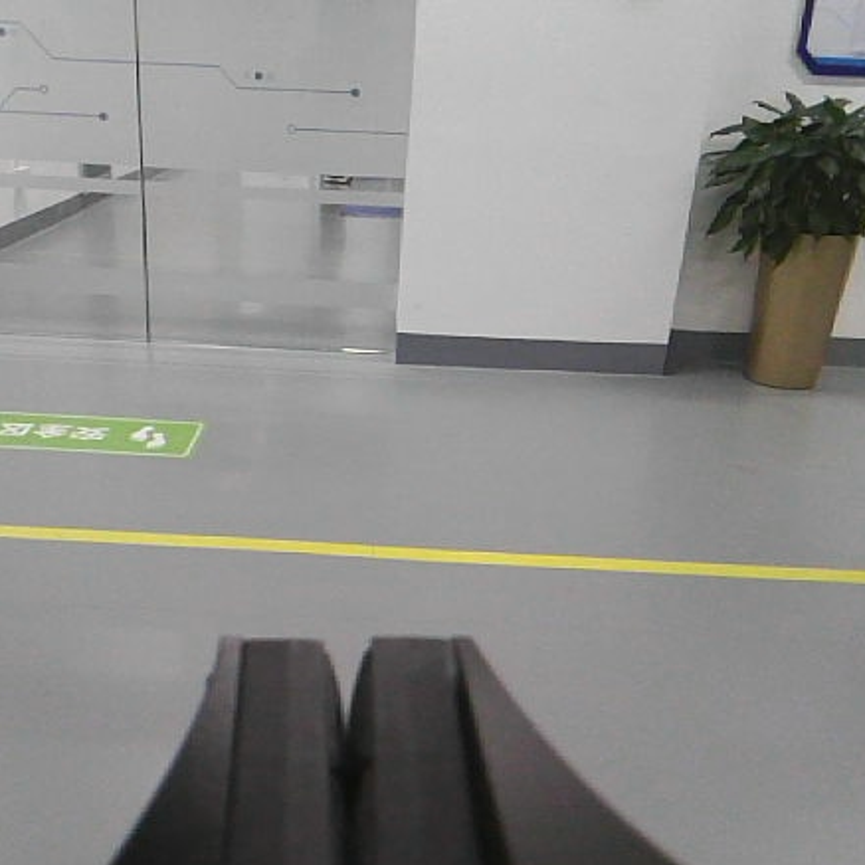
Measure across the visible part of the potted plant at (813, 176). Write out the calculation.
Real size ~ 75.3 cm
Opposite edges: (754, 318), (846, 99)
Size in pixels = sqrt((846 - 754)**2 + (318 - 99)**2) = 238 px
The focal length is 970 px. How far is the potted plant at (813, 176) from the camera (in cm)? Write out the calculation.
Depth = focal length * real size / size in pixels = 970 * 75.3 / 238 = 306.9 cm
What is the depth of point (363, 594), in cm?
198.1
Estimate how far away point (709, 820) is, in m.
1.42
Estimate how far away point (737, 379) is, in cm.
346.3
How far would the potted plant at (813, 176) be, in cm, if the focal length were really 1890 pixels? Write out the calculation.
Depth = focal length * real size / size in pixels = 1890 * 75.3 / 238 = 598.0 cm
